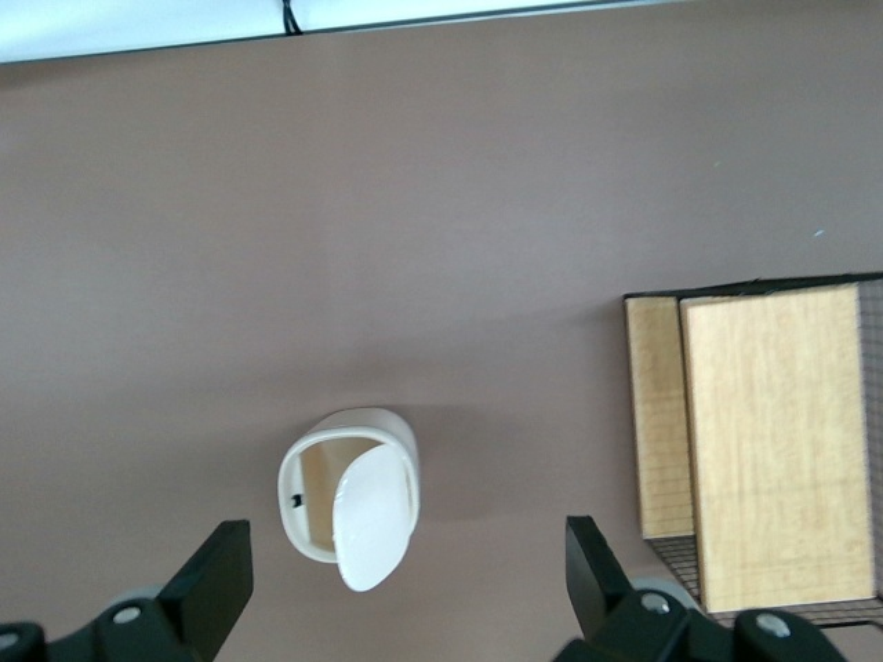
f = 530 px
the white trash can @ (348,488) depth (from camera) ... 0.442 m
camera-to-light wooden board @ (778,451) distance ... 0.476 m
